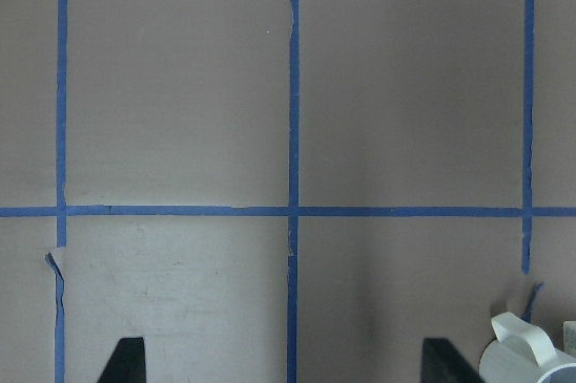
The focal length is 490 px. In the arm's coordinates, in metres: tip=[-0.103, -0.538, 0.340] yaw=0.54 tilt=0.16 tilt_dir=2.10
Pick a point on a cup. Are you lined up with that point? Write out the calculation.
Cup: at (523, 365)
Going straight down, the gripper lands at: (257, 249)
Offset right in the picture: about 0.232 m
Offset up in the picture: about -0.102 m
Picture right, in the arm's axes = (cos(yaw), sin(yaw)) = (cos(0.54), sin(0.54)) = (0.858, 0.514)
Picture up, in the arm's axes = (-sin(yaw), cos(yaw)) = (-0.514, 0.858)
Move = offset right * picture right + offset up * picture up = 0.232 * (0.858, 0.514) + (-0.102) * (-0.514, 0.858) = (0.251, 0.032) m
Goal = tip + move = (-0.103, -0.538) + (0.251, 0.032) = (0.148, -0.506) m
Distance to move = sqrt(0.251^2 + 0.032^2) = 0.253 m
Lined up (within 0.02 m)? 0.253 >= 0.02, so no
